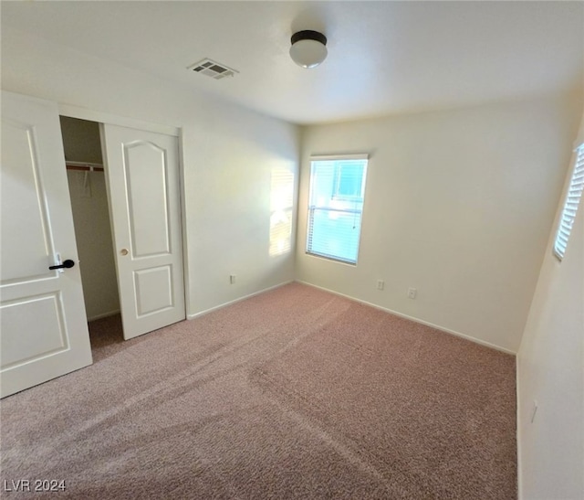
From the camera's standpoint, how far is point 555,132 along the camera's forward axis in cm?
229

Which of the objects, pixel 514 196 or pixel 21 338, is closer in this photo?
pixel 21 338

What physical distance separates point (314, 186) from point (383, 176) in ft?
3.56

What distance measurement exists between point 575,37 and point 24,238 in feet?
11.8

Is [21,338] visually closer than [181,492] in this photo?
No

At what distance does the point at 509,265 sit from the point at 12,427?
4.22 metres

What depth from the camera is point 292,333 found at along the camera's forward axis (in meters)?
2.89

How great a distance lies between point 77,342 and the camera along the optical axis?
215 centimetres

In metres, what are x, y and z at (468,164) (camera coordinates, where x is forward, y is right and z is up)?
(2.72, 1.85, 0.90)

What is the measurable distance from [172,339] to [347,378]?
1760 mm

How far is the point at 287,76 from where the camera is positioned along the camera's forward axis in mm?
2135

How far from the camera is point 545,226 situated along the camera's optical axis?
2.42 m

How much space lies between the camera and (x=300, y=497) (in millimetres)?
1357

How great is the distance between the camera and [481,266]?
2.78m

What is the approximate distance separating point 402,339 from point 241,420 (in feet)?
6.32

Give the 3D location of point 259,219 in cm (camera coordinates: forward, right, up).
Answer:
(364, -45, 42)

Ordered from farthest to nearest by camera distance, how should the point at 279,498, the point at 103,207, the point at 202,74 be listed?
1. the point at 103,207
2. the point at 202,74
3. the point at 279,498

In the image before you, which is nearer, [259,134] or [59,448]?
[59,448]

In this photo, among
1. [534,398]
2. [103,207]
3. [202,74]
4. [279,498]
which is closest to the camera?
[279,498]

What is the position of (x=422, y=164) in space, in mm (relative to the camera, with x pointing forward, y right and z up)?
(2996, 1512, 980)

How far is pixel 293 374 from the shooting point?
2254mm

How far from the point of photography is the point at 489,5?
1.22 meters

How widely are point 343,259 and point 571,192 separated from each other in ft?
7.88
